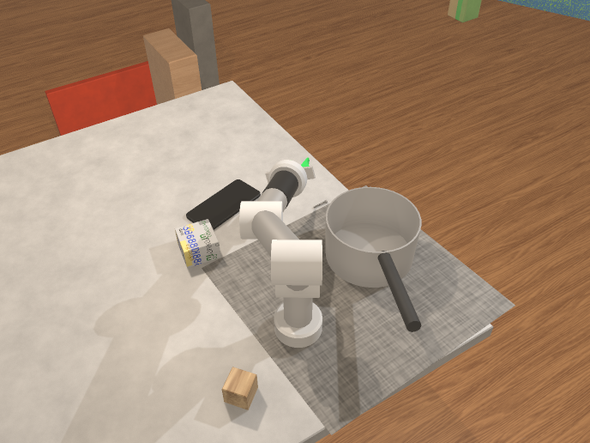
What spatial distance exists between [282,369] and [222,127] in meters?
0.691

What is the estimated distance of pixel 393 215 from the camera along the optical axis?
3.629ft

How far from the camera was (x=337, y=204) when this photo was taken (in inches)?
42.37

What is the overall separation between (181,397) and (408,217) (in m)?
0.516

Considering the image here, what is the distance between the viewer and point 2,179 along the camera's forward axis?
4.132ft

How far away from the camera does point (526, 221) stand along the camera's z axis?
8.126 ft

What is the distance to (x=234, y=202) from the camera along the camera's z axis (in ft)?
3.894

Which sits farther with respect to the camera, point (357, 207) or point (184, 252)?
point (357, 207)

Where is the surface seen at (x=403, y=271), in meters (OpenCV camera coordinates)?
(0.195, 0.090, 1.031)

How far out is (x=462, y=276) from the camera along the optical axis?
1.048 m

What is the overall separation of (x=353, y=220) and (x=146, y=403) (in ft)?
1.695

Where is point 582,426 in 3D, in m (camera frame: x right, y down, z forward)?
(0.901, 0.640, 1.819)

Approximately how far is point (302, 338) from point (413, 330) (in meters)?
0.184

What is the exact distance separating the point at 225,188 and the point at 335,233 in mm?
265

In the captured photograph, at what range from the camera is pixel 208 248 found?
1.056 meters

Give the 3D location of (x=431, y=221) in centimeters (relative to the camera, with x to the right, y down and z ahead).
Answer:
(59.1, 0.1, 247.8)

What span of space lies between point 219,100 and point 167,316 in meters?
0.695

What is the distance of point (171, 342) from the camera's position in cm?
95.0

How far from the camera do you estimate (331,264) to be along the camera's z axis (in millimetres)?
1055
